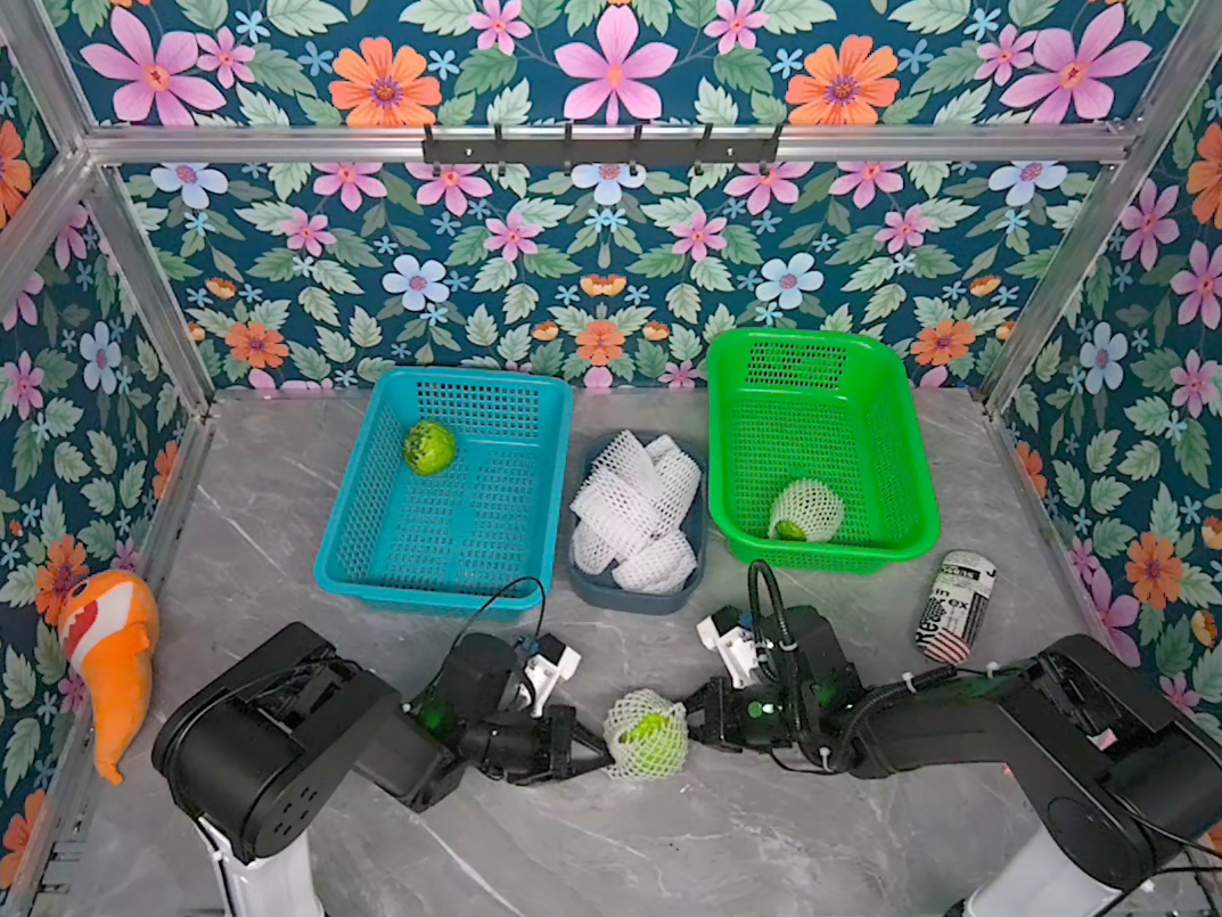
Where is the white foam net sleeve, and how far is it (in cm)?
(820, 512), 99.9 cm
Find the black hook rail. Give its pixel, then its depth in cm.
(435, 150), 92.3 cm
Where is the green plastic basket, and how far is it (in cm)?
(818, 459), 113.7 cm
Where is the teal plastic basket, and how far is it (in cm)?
(485, 531), 106.6 cm
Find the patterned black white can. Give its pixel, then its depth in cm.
(960, 582), 99.0 cm
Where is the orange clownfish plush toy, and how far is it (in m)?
(111, 623), 0.903 m
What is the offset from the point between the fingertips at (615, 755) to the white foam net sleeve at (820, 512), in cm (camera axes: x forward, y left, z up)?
12.2, -25.4, 25.0
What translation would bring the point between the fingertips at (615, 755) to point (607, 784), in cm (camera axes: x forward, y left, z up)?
-0.5, 0.9, -2.8
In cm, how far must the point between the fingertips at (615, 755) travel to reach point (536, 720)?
10.4
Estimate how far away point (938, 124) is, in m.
0.95
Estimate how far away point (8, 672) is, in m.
0.86
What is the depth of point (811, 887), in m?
0.81
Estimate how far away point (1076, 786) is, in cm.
47.1
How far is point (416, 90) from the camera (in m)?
0.91
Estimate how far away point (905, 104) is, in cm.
92.8
